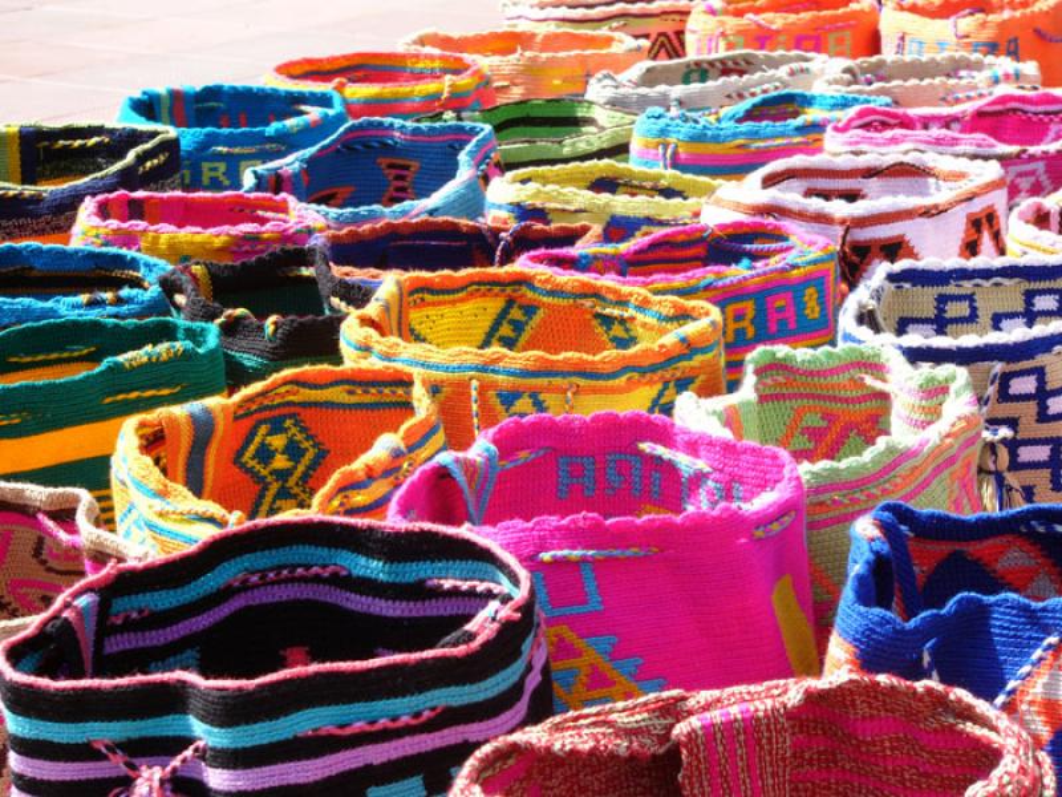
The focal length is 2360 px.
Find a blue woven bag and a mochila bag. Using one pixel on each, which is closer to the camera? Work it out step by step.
Blue woven bag: at (386, 172), depth ≈ 244.6 cm
Mochila bag: at (639, 547), depth ≈ 133.8 cm
Compare the depths: 133.8 < 244.6
Closer to the camera: mochila bag
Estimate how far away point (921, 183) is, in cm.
220.5
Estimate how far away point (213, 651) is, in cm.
130.0
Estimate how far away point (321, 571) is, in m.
1.290
